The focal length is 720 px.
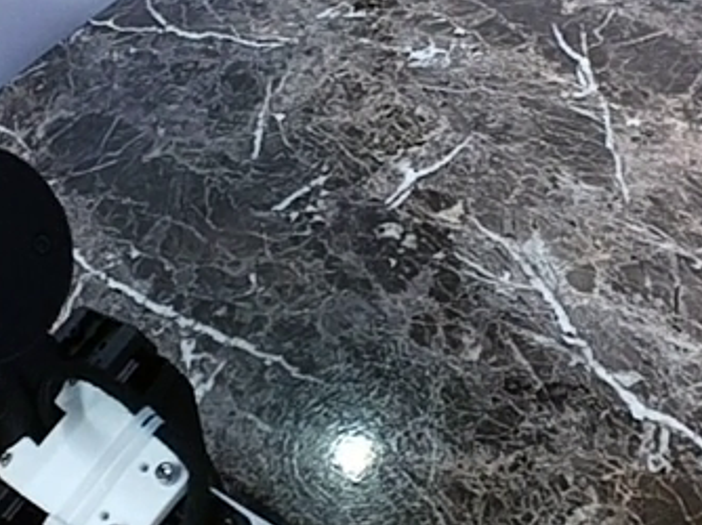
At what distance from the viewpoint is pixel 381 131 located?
458 mm

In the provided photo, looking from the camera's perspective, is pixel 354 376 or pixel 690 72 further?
pixel 690 72

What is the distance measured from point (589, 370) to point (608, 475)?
52mm

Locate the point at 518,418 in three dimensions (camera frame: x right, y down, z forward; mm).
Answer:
(76, 69, 314)

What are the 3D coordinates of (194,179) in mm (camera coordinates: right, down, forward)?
(-106, -57, 480)

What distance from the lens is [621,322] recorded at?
0.328 metres

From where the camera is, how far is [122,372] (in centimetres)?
25.7

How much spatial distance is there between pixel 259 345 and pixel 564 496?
177mm

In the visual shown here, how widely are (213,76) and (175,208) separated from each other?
0.472ft

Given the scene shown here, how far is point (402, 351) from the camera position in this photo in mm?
353

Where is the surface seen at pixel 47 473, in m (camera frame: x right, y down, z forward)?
(-0.101, 0.072, 0.221)

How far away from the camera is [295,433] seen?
34.0 cm

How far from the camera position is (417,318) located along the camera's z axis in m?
0.362

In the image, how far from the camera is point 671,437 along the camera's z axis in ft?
0.942

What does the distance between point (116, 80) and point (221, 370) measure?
1.127ft

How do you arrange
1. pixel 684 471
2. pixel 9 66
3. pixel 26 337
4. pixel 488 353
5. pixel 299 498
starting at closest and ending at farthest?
pixel 26 337 → pixel 684 471 → pixel 299 498 → pixel 488 353 → pixel 9 66

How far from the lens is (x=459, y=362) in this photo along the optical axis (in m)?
0.340

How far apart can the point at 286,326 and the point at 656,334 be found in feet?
0.621

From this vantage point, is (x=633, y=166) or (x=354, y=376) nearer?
(x=354, y=376)

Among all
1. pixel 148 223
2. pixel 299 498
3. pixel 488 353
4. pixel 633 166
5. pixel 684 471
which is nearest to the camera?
pixel 684 471

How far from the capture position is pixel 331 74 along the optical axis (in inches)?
20.13

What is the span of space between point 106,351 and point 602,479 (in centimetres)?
21.0

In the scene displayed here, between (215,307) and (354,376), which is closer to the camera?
(354,376)
